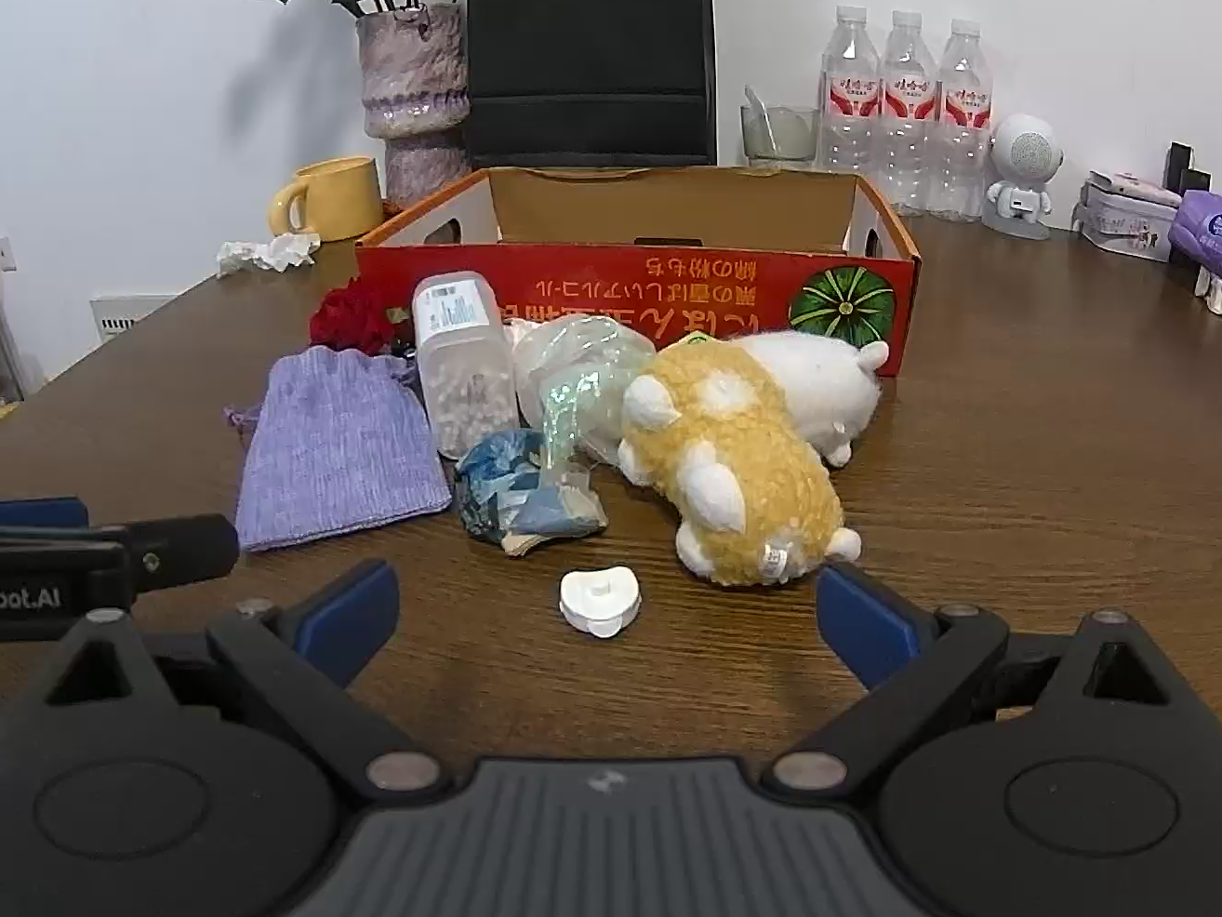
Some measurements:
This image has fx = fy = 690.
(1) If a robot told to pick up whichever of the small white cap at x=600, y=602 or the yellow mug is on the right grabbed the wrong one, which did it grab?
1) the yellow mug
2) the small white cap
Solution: 1
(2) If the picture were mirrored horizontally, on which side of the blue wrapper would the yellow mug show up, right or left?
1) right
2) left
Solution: 1
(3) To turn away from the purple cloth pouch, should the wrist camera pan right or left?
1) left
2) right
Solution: 2
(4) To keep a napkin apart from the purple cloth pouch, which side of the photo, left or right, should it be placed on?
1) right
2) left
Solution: 1
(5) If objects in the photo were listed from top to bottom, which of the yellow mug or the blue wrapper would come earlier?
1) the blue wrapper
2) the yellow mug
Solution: 2
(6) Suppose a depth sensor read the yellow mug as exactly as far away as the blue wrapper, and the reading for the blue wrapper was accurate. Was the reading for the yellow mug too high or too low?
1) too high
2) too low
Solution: 2
